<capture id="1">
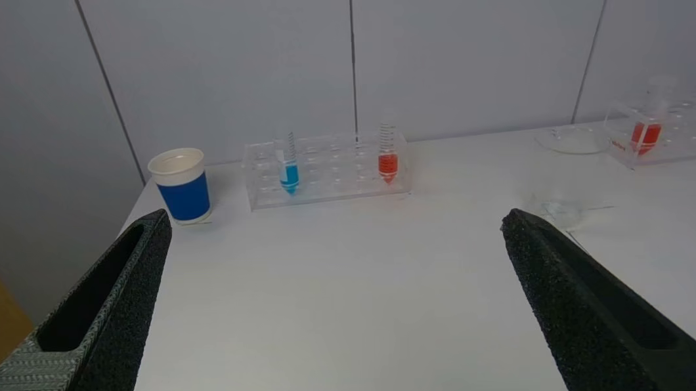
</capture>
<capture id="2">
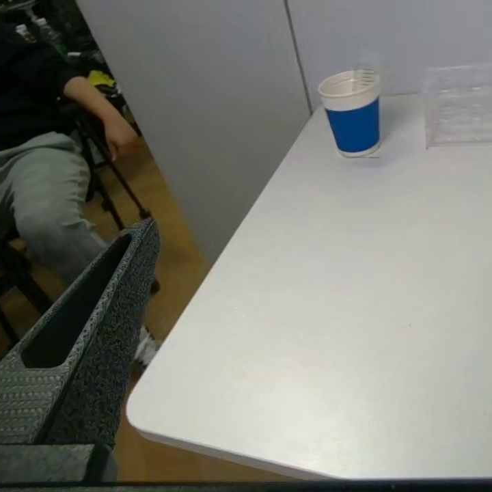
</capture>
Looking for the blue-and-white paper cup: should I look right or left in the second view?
right
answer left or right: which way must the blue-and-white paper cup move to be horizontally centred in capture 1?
right
